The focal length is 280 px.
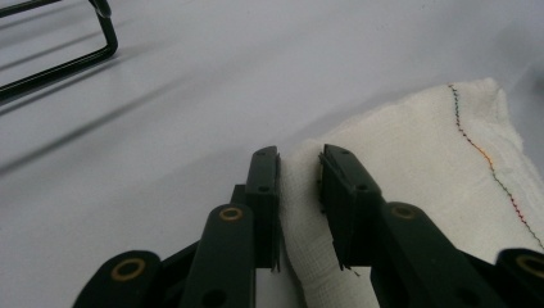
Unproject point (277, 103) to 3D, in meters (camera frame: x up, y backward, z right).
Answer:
(0.024, -0.132, 0.002)

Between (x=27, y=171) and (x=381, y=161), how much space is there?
12.6cm

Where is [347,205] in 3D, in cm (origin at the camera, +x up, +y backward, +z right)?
(-1.4, -7.3, 2.0)

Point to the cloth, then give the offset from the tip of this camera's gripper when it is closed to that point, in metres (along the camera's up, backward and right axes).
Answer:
(417, 153), offset (0.008, 0.006, 0.047)

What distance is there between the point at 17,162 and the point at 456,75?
222 millimetres

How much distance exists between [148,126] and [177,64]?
0.110ft

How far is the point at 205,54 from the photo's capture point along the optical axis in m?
0.133

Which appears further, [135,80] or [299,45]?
[299,45]

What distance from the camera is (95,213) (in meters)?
0.096

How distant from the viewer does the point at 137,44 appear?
0.126 m

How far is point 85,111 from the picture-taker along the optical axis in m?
0.109

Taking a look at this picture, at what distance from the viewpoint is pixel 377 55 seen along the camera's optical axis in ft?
0.529

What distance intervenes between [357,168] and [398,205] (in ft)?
0.053

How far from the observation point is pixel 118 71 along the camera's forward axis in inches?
4.68

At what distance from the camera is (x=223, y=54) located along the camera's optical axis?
0.445 feet

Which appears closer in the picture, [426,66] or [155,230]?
[155,230]

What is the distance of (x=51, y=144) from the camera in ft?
0.333

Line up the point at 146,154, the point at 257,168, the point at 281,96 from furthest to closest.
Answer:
the point at 281,96, the point at 146,154, the point at 257,168
